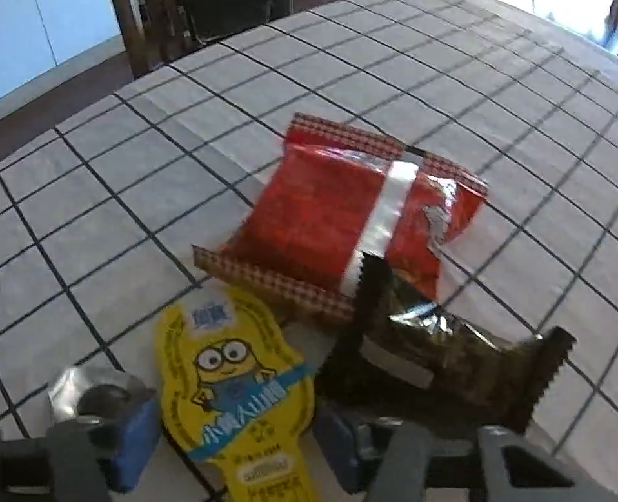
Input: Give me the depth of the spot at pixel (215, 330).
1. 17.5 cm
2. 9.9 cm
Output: 1. 17.5 cm
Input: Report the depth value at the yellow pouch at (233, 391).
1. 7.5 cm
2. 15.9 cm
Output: 2. 15.9 cm
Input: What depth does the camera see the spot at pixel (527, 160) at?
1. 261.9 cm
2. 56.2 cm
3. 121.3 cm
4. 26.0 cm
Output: 4. 26.0 cm
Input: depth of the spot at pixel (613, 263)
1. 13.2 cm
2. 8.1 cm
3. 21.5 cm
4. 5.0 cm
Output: 3. 21.5 cm
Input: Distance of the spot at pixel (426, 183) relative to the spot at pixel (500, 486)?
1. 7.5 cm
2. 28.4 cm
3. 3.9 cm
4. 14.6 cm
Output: 4. 14.6 cm
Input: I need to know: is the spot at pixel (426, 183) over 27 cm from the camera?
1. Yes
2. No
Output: 2. No
